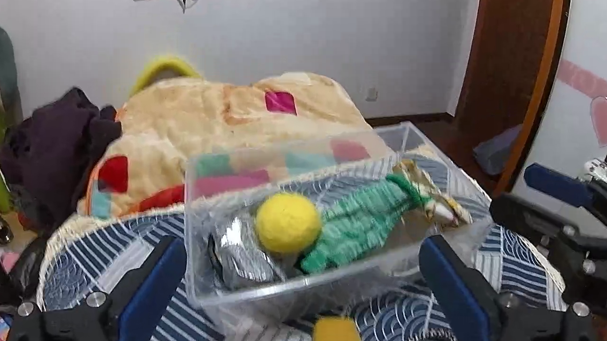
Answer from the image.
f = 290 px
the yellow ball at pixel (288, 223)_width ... 49mm
